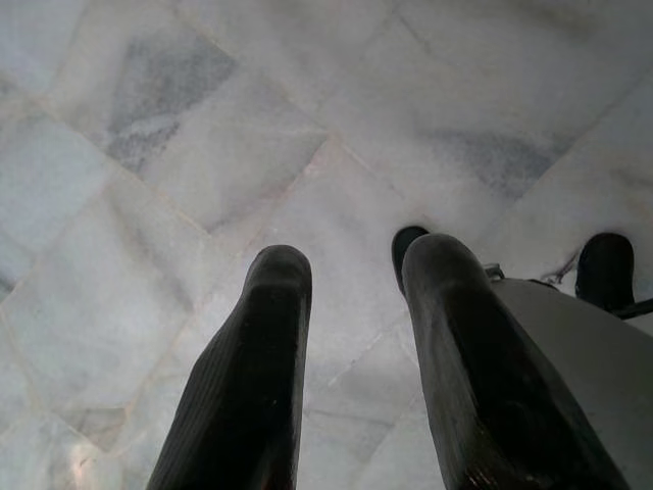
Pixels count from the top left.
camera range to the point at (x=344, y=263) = 65.3 centimetres.
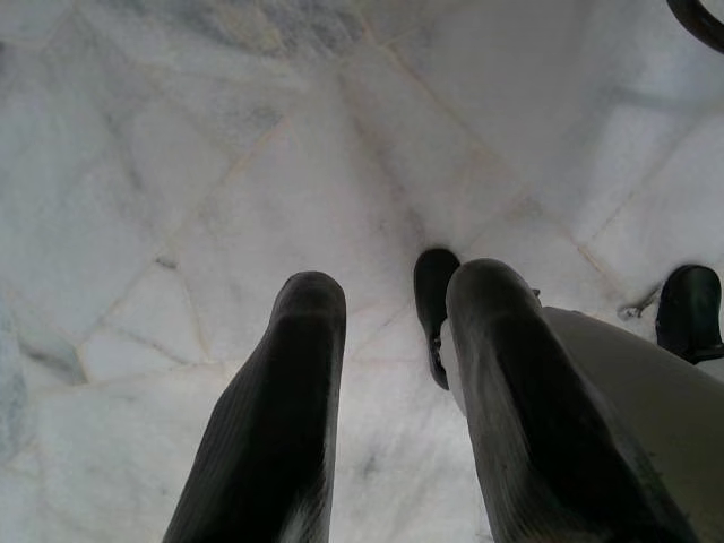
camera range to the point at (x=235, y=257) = 65.7 centimetres.
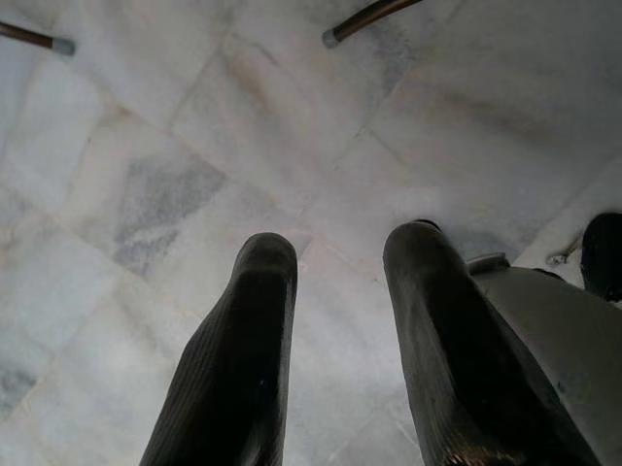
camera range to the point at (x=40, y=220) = 74.3 centimetres.
